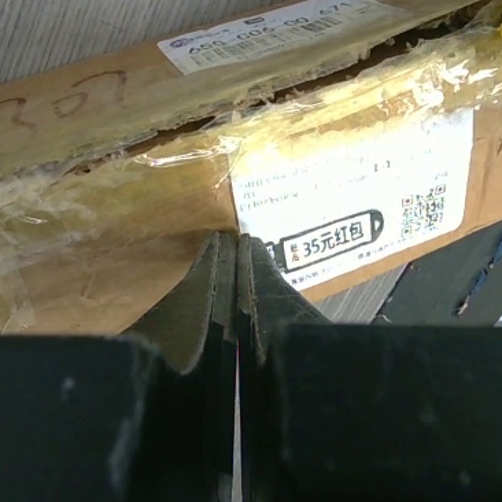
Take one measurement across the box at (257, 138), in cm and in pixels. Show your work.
Actual span ≈ 8.9 cm
Edge pixels: (224, 23), (300, 288)
Apparent span = √((300 - 224)² + (288 - 23)²) = 276 px
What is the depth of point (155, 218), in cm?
13.4
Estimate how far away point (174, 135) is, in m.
0.13
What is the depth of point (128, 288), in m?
0.14
